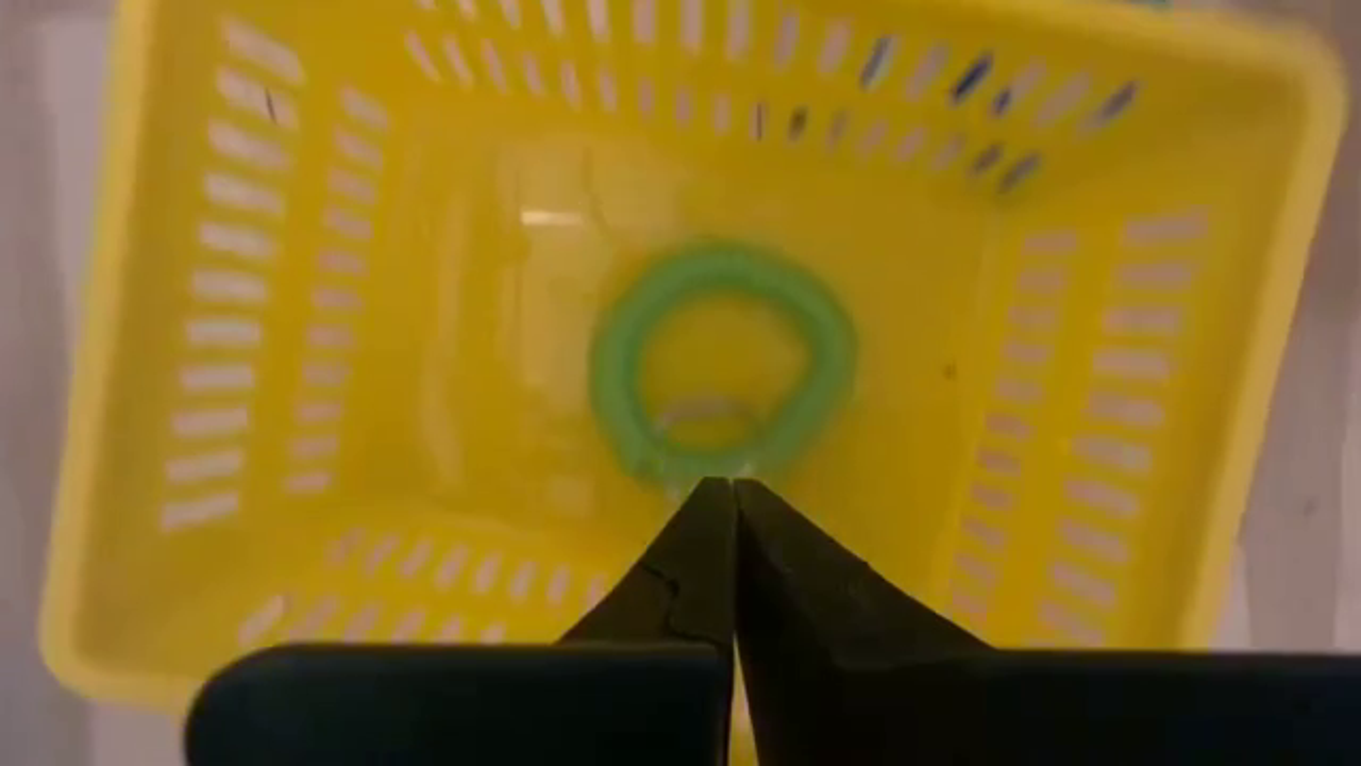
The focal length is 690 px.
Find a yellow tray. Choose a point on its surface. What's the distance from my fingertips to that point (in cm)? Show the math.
Where the fingertips would meet: at (743, 503), depth ≈ 10.9 cm
Yellow tray: at (192, 426), depth ≈ 10.3 cm
Ahead = object depth − fingertip depth = 10.3 − 10.9 = -0.6 cm
Right of the fingertips ≈ -8.3 cm
Down from the fingertips ≈ -1.2 cm
Straight-line distance = √(ahead² + right² + down²) = √((-0.6)² + (-8.3)² + (-1.2)²) = 8.4 cm
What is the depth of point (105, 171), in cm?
8.7
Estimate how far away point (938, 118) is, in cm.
11.7
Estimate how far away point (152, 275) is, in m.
0.092
